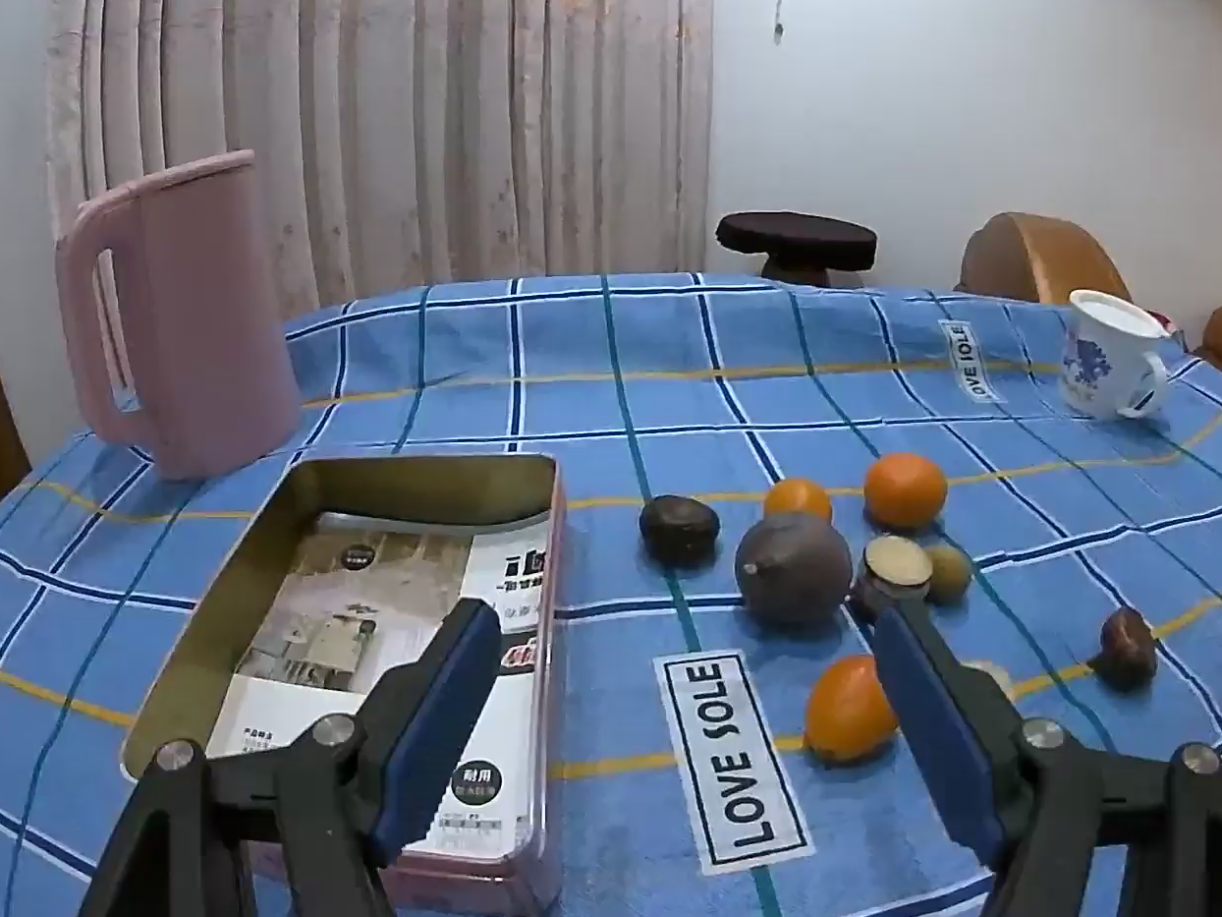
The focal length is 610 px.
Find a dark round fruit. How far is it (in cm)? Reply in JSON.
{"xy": [678, 528], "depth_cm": 28.2}
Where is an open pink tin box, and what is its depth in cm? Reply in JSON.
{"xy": [443, 863], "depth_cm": 11.8}
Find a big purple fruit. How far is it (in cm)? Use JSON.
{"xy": [792, 570], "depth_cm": 23.5}
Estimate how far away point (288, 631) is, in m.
0.226
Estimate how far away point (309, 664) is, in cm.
21.3
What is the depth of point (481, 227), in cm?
136.5
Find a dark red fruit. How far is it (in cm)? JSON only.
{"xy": [1127, 645], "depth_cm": 20.4}
